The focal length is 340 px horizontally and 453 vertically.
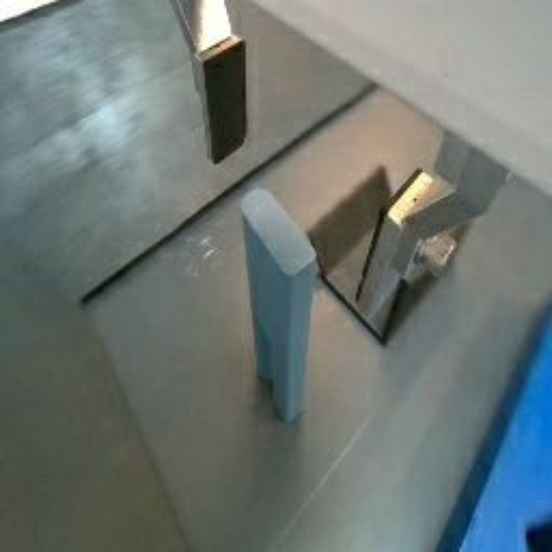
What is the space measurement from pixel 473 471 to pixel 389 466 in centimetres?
6.1

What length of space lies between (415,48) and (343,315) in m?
0.278

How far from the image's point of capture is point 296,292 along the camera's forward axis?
7.02 inches

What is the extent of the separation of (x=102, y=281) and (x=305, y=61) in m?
0.338

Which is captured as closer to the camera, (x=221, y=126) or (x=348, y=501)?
(x=221, y=126)

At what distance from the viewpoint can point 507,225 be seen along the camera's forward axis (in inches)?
15.08

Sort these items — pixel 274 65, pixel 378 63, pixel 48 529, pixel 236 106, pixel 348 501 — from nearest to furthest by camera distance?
pixel 378 63 → pixel 236 106 → pixel 48 529 → pixel 348 501 → pixel 274 65

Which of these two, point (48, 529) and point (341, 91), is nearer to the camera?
point (48, 529)

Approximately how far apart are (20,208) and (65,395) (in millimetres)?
157

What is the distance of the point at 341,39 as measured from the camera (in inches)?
3.03

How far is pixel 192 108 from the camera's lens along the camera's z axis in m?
0.393

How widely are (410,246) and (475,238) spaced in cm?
33.2

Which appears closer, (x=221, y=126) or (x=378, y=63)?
(x=378, y=63)

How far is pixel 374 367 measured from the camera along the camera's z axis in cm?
30.6

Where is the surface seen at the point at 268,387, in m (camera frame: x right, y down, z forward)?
(-0.001, 0.073, 0.301)

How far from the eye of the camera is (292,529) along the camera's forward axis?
24.8cm

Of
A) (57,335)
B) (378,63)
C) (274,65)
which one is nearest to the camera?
(378,63)

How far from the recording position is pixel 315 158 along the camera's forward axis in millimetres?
448

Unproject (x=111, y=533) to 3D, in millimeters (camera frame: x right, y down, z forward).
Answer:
(-100, 121, 211)

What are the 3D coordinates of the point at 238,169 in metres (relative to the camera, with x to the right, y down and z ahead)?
(-0.039, -0.101, 0.415)

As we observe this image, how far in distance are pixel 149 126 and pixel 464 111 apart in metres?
0.366

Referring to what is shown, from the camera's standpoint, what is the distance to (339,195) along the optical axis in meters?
0.414

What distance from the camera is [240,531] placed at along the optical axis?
0.815ft
